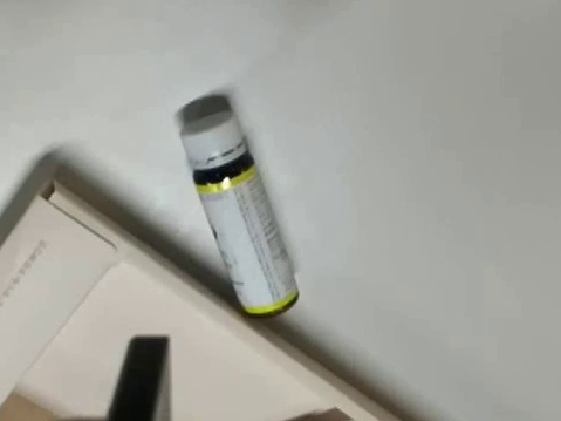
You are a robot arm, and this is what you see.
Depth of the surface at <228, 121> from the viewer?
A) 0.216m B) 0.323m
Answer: B
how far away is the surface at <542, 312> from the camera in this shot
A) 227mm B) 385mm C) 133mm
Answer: B
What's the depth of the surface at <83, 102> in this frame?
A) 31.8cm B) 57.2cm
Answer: A
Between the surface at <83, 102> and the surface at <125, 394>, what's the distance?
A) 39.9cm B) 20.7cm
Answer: B
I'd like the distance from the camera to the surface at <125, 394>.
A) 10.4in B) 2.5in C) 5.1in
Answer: C
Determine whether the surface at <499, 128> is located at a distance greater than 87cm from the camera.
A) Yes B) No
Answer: B
